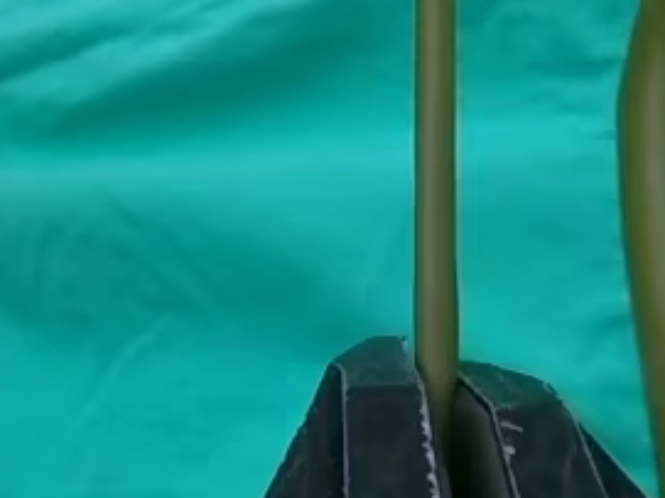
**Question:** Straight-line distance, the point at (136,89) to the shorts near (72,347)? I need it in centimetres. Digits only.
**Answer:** 5.5

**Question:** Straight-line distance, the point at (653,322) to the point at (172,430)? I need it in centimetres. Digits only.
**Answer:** 12.5

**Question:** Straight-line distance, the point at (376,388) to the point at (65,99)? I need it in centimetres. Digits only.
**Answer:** 15.3

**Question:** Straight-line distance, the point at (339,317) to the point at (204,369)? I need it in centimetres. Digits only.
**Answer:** 2.7

